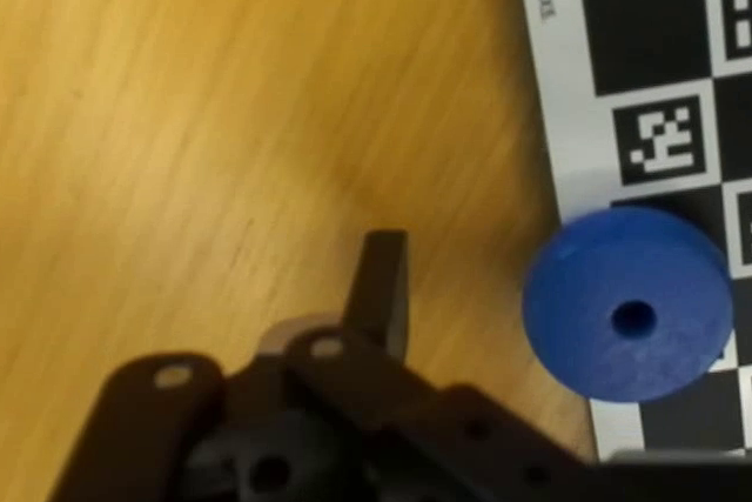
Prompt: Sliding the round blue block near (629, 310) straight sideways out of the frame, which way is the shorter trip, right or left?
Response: right

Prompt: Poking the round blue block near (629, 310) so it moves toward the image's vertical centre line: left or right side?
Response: right

